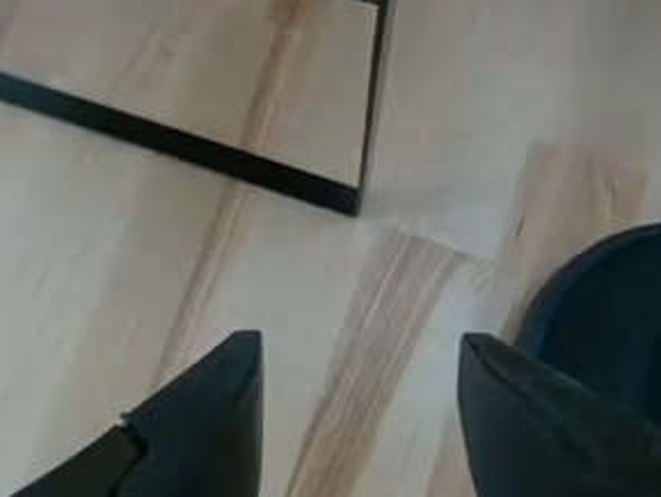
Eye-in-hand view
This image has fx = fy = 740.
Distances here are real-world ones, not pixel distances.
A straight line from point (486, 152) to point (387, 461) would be 118 millimetres long.
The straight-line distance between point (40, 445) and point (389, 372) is 126 millimetres.
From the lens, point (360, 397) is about 261 millimetres away.
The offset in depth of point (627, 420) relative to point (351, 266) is -194 millimetres.
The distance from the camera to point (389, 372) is 263 millimetres.
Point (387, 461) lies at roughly 256 millimetres from the camera.
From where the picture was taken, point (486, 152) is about 279 millimetres away.
